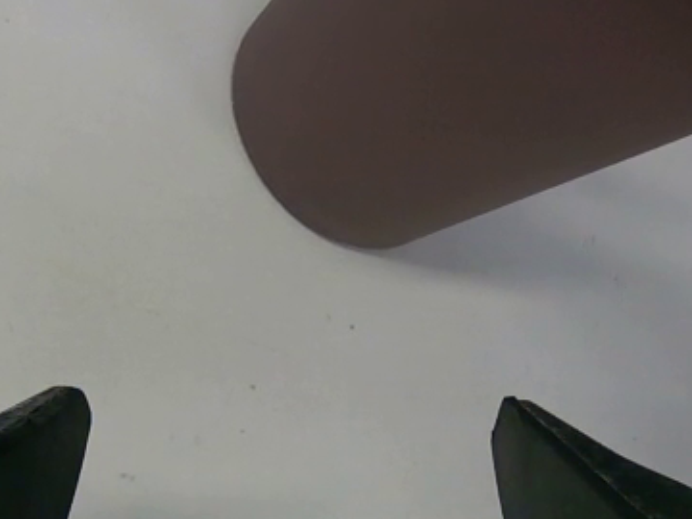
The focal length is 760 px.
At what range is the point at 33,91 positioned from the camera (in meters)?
0.346

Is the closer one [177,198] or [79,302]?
[79,302]

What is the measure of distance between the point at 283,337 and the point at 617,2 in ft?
0.717

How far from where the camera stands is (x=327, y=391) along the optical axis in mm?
393

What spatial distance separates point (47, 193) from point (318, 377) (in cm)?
16.0

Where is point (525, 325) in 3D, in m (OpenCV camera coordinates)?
(0.120, 0.045, 0.508)

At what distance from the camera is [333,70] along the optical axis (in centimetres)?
33.9

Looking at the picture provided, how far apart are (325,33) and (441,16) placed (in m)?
0.068

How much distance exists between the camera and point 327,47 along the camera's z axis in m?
0.339

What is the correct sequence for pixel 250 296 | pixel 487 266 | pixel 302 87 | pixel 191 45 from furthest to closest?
pixel 487 266 → pixel 191 45 → pixel 250 296 → pixel 302 87

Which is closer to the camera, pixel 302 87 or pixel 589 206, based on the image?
pixel 302 87

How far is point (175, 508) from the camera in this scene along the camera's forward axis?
0.324 metres

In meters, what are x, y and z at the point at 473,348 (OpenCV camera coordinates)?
(0.079, 0.056, 0.471)

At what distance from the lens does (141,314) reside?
0.343 m

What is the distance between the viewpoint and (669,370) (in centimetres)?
60.1

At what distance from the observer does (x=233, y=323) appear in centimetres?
37.2

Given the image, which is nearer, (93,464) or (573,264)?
(93,464)

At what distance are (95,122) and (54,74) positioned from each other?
2.8 centimetres

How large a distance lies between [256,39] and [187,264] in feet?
0.410

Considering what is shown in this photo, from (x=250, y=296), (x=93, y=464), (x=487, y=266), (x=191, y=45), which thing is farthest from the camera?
(x=487, y=266)

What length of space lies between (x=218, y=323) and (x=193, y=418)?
0.160ft

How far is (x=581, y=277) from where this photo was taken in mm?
564

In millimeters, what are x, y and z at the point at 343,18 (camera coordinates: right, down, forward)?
(-2, -101, 328)
